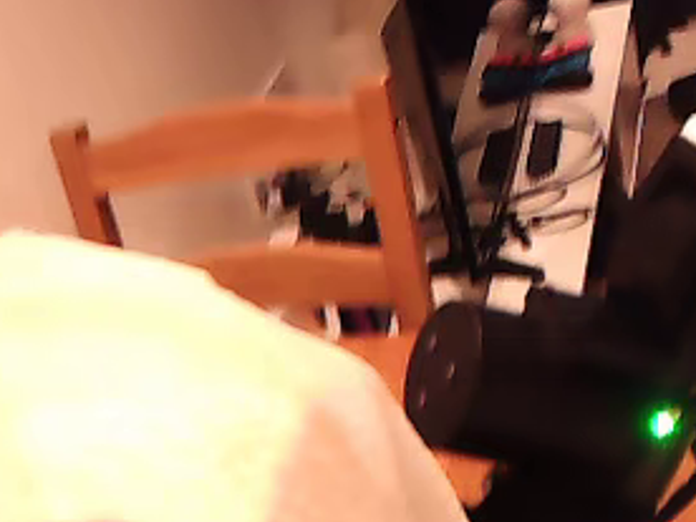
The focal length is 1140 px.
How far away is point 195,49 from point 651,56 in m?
1.753

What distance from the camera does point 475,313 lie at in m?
0.445

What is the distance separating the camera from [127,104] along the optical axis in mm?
1285

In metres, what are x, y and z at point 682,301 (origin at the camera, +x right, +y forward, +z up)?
(0.125, 0.441, -0.016)

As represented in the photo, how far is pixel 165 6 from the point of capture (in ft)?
4.518

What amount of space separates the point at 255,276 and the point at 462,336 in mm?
621

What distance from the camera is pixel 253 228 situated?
1.594 meters

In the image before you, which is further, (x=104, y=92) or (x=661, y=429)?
(x=104, y=92)

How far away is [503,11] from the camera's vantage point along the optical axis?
227.9 centimetres

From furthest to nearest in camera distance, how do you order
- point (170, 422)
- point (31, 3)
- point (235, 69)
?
point (235, 69), point (31, 3), point (170, 422)

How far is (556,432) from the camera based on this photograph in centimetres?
44.5

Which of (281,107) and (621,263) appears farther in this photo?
(281,107)

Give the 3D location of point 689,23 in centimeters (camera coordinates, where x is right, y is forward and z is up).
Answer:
(83.7, 297.0, 57.7)

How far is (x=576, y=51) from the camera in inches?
84.60

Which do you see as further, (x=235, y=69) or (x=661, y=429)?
(x=235, y=69)

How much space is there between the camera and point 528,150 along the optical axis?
1.896 meters

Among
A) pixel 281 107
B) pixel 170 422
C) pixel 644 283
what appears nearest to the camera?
pixel 170 422

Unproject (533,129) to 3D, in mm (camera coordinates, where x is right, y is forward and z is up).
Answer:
(304, 1947, 214)

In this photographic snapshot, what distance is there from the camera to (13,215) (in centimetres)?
108.0

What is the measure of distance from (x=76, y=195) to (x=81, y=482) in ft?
3.262

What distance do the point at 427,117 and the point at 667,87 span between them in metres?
1.507

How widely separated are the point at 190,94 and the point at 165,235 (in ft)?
0.645

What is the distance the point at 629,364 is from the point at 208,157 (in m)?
0.643
